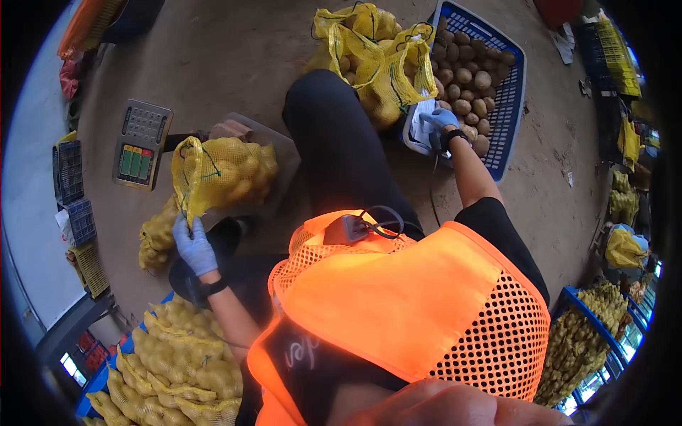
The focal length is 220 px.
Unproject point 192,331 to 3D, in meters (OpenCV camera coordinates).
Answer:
(-0.493, 0.441, 0.549)

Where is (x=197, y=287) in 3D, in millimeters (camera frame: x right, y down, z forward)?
(-282, 170, 367)

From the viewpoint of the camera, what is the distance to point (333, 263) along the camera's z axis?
24.9 cm

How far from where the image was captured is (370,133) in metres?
0.377

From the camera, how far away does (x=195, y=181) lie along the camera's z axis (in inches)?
13.81

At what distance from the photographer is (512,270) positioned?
0.141 metres

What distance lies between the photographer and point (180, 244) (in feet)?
1.180

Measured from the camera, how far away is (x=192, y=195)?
355mm

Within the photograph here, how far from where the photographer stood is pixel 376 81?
1.444ft

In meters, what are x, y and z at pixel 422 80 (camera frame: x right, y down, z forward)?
(0.204, -0.287, 0.414)

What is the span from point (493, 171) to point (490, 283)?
0.567 metres

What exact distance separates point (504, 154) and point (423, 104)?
11.47 inches

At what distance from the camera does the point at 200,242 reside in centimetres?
37.1

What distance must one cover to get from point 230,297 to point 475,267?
0.421m

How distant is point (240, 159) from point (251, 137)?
0.253m

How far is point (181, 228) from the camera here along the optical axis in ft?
1.191

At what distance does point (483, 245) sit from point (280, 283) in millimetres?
253
